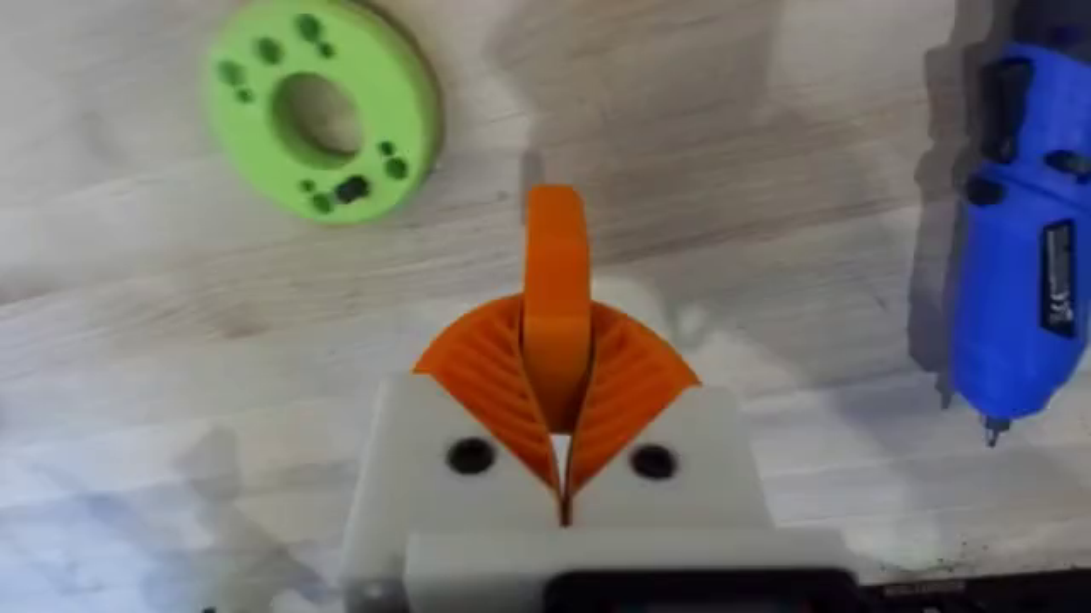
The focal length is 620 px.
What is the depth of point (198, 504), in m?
0.395
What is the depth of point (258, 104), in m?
0.239
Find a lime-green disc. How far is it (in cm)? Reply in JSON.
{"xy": [324, 40], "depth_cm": 22.5}
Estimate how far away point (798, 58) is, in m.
0.234
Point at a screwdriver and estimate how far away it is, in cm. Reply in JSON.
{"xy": [1025, 269], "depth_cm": 22.7}
